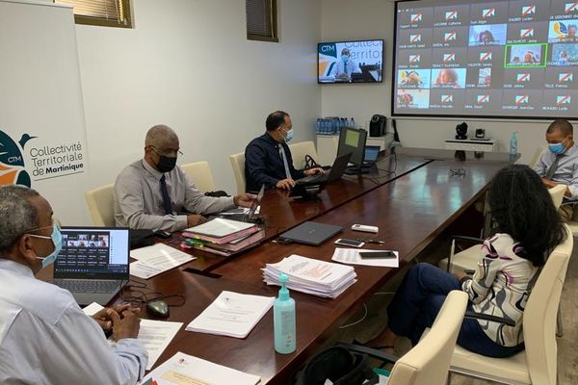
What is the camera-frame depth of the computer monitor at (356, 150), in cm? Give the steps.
Edge pixels: (354, 127), (348, 172)
Actual span across the line of sight ≈ 37.1 cm
Apparent span = sqrt((354 - 348)^2 + (172 - 127)^2) = 45 px
Focal length ≈ 460 px
Distance = focal length * actual span / apparent span = 460 * 37.1 / 45 = 379.2 cm
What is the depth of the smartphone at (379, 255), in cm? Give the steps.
Edge pixels: (359, 255), (395, 254)
Actual span across the line of sight ≈ 15.5 cm
Apparent span = sqrt((395 - 359)^2 + (255 - 254)^2) = 36 px
Distance = focal length * actual span / apparent span = 460 * 15.5 / 36 = 198.1 cm
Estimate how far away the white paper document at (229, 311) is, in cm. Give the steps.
Edge pixels: (185, 330), (274, 297)
Actual span across the line of sight ≈ 31.1 cm
Apparent span = sqrt((274 - 185)^2 + (330 - 297)^2) = 95 px
Distance = focal length * actual span / apparent span = 460 * 31.1 / 95 = 150.6 cm
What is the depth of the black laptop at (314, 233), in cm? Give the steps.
Edge pixels: (278, 238), (342, 227)
Actual span across the line of sight ≈ 32.0 cm
Apparent span = sqrt((342 - 278)^2 + (238 - 227)^2) = 65 px
Distance = focal length * actual span / apparent span = 460 * 32.0 / 65 = 226.5 cm
